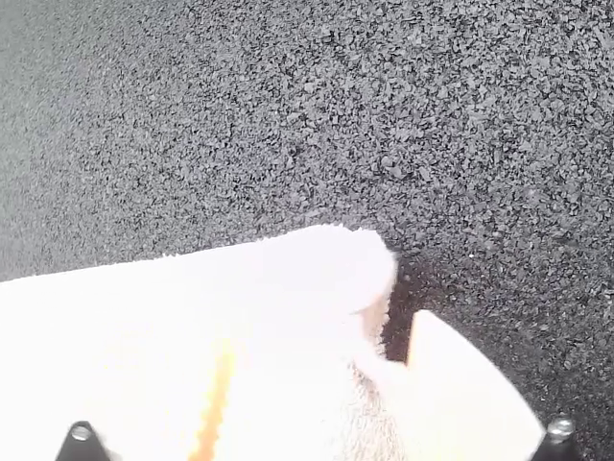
Query: Any idea how far the spot at pixel x=358, y=148 is from the spot at pixel x=170, y=172, in inches?
Result: about 2.6 in
Query: What distance is the spot at pixel x=358, y=148 from the camera at, in inches?
Result: about 5.1 in
Query: need distance the spot at pixel x=322, y=212 to the spot at pixel x=407, y=310
Answer in inches.
Result: about 1.3 in
